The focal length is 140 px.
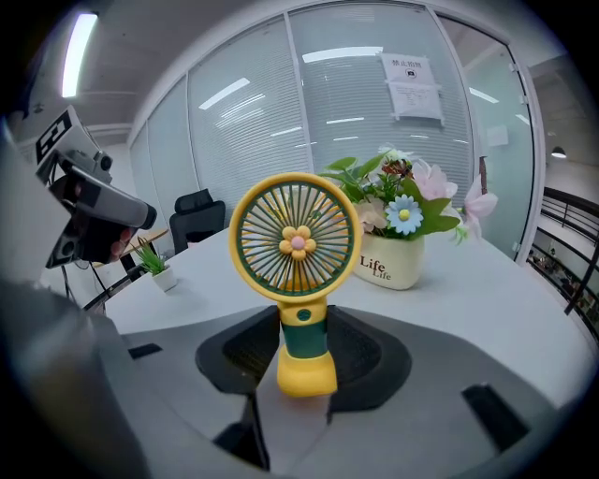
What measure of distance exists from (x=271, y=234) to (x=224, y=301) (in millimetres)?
196

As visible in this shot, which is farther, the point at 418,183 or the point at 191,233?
the point at 191,233

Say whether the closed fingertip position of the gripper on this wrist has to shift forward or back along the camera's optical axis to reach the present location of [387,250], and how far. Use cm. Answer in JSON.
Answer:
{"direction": "forward", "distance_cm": 6.4}

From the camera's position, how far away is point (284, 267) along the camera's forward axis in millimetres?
91

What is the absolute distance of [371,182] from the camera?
6.53 inches

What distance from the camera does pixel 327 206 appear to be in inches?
3.41

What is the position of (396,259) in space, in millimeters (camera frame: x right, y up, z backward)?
(124, -28, -166)

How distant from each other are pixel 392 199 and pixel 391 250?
6.5cm

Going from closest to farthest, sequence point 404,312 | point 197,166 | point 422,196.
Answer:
point 422,196 → point 404,312 → point 197,166

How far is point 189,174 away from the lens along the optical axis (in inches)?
44.17

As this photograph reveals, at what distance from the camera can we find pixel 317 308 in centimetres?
9.7

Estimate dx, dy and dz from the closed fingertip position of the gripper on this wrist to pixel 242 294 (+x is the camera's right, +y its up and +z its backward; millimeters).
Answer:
(-95, -43, -115)

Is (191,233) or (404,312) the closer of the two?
(404,312)

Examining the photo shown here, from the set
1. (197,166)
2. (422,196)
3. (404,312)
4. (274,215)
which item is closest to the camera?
(274,215)

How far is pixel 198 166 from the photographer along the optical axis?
1.056 meters

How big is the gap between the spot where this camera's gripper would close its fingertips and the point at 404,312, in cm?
14.4

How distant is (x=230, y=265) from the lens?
0.322 meters

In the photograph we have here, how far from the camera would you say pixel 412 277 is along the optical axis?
16.4 cm

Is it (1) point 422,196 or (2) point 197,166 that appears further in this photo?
(2) point 197,166

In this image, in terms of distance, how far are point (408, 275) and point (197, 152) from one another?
5.295 feet

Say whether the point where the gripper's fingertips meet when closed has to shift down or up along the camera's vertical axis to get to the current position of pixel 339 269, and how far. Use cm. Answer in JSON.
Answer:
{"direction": "up", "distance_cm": 3.2}

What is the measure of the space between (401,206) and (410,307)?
0.129m

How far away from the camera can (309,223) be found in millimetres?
89

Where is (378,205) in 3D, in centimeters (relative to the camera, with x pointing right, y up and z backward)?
(9.3, 4.0, -15.9)

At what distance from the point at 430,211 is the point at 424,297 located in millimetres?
124

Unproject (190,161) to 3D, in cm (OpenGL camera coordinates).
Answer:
(-108.1, 74.2, -105.9)

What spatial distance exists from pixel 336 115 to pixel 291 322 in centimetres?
99.1
